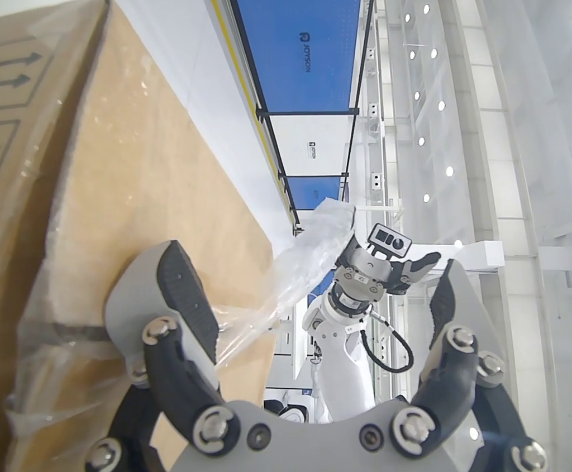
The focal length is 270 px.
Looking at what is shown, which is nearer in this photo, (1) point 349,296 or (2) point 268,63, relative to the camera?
(1) point 349,296

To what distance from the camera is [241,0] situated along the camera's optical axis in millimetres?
2087

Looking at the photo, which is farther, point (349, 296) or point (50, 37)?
point (349, 296)

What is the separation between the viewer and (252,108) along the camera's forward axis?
119.64 inches

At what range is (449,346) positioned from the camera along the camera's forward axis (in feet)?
0.245

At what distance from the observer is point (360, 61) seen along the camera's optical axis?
99.13 inches

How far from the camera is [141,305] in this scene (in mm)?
89

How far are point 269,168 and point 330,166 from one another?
97.5 cm

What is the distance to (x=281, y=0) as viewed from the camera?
2055 mm

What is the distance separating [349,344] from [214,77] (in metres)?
2.258

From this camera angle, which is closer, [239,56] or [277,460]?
[277,460]

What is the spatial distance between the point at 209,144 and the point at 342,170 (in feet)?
8.979

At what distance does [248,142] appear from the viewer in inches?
118.54

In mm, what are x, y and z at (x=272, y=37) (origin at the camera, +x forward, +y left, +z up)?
(2353, 118, 1715)

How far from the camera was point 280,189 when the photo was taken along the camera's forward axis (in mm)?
4857

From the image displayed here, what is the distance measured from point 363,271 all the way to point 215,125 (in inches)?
83.98

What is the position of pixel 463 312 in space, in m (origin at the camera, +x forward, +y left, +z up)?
(0.085, -0.061, -0.027)
